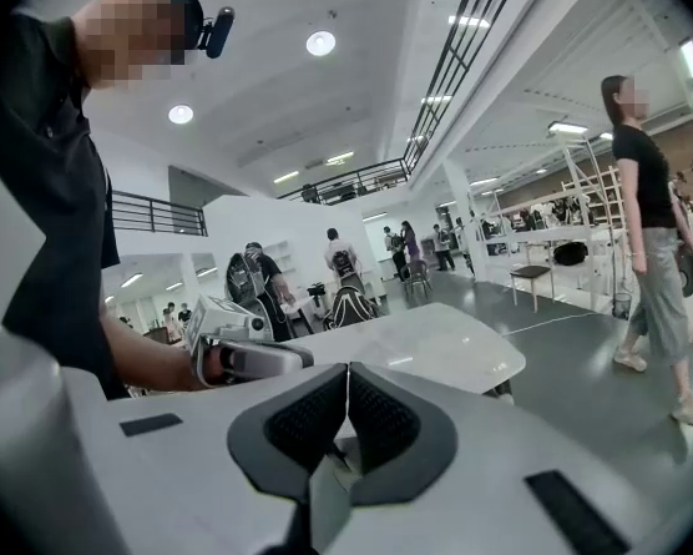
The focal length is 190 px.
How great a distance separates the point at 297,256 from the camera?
4083mm

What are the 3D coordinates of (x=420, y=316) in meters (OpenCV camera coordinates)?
(0.343, 0.181, 0.826)

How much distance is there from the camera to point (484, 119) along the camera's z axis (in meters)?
1.626

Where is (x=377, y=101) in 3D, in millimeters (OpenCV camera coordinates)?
(917, -5506, 4521)

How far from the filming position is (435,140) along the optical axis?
2.656 metres

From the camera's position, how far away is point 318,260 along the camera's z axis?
4.098 m

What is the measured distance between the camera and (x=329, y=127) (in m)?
5.618

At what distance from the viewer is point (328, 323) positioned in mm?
1669

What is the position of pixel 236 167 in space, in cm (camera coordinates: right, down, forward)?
(-422.7, -414.9, 597.1)

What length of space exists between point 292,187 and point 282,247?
5890 mm

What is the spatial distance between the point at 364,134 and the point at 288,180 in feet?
13.414

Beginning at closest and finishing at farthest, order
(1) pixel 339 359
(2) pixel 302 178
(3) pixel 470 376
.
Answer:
1. (3) pixel 470 376
2. (1) pixel 339 359
3. (2) pixel 302 178

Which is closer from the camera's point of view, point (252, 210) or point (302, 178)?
point (252, 210)

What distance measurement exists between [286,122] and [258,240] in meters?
4.169

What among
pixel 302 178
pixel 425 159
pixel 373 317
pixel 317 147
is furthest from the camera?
pixel 302 178

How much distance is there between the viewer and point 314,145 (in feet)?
20.900

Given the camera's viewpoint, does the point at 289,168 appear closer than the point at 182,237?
No

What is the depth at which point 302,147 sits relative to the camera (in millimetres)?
6326

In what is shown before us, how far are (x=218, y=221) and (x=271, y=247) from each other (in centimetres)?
171.8

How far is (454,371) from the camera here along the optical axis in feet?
1.337

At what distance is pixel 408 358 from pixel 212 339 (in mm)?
530

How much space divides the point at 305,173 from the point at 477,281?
831.6 cm

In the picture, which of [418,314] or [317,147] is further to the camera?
[317,147]
